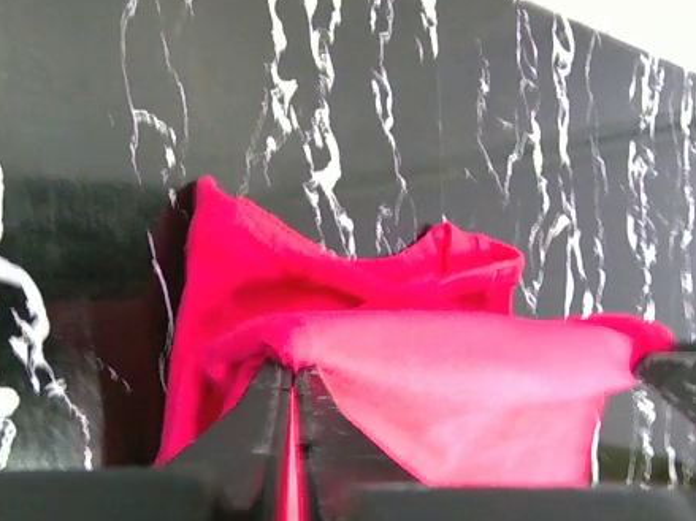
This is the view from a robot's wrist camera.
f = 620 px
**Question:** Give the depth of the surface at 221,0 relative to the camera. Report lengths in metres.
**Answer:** About 0.223 metres.

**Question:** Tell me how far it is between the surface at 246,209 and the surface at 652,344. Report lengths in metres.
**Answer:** About 0.181 metres.

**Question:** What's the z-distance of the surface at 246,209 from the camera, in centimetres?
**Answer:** About 21.4 centimetres.

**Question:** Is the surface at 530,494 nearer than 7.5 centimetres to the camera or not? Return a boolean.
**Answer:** True

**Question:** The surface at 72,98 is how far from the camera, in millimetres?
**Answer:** About 184 millimetres.

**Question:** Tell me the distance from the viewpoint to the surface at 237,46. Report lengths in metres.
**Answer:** About 0.227 metres.

